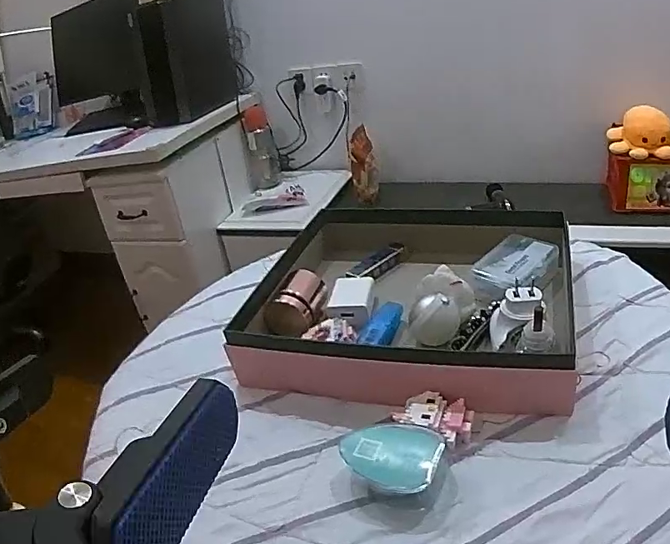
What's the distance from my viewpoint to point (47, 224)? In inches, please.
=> 97.2
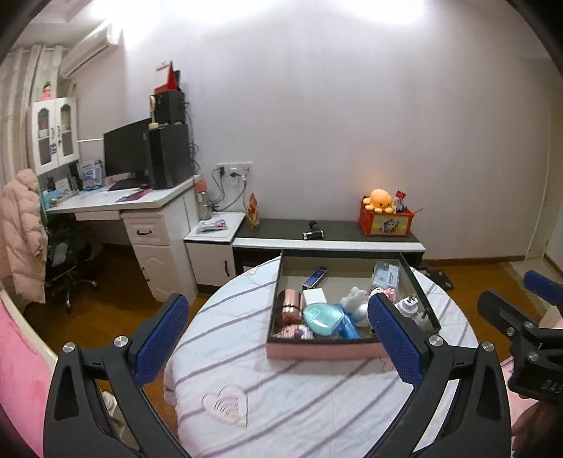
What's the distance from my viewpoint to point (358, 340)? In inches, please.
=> 10.3
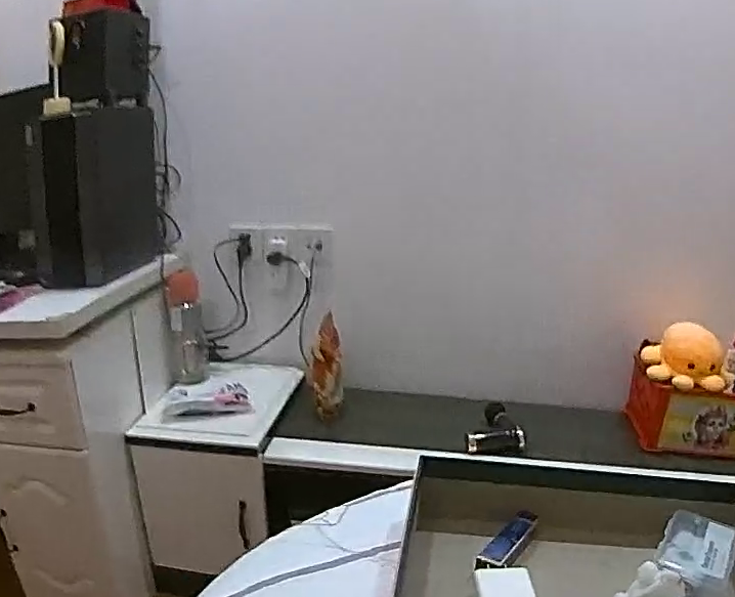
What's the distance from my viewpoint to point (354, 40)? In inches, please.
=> 53.6
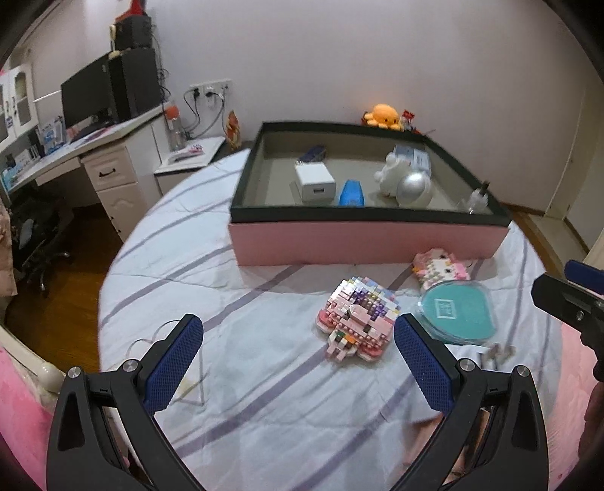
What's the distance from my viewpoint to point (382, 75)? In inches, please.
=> 38.6
